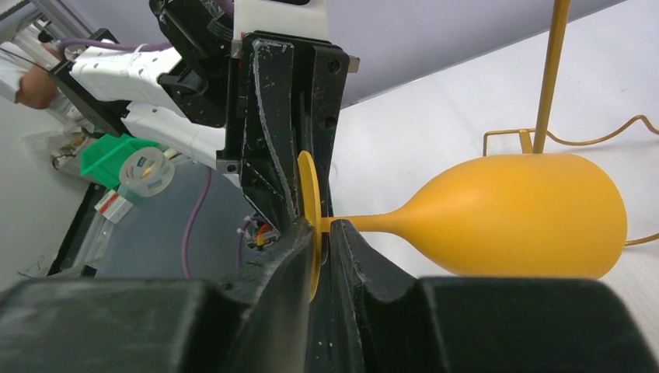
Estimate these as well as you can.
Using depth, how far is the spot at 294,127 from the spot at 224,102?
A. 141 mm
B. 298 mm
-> A
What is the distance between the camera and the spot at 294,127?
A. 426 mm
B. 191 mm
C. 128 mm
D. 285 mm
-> B
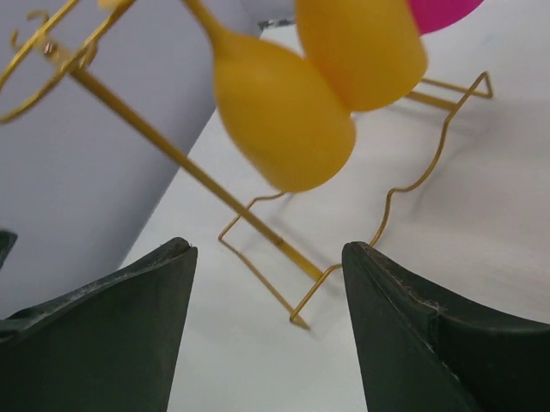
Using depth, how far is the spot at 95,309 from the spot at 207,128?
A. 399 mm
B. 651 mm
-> B
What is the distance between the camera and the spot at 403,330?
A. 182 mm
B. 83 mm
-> B
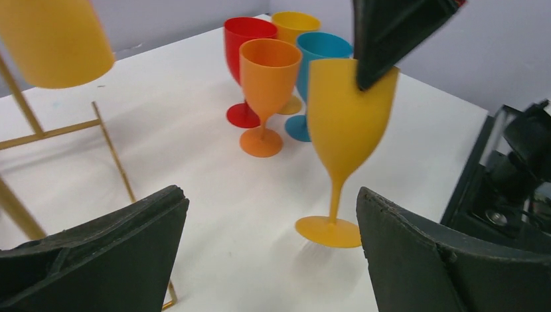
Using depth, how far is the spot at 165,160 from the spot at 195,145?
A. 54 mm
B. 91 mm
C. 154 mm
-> A
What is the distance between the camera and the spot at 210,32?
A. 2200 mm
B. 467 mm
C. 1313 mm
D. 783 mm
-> D
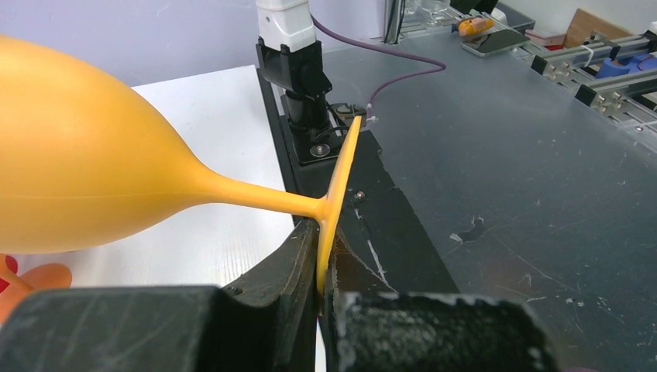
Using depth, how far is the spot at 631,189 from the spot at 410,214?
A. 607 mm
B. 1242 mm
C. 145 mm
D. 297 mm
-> D
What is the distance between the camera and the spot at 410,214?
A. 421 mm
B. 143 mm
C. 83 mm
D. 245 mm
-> A
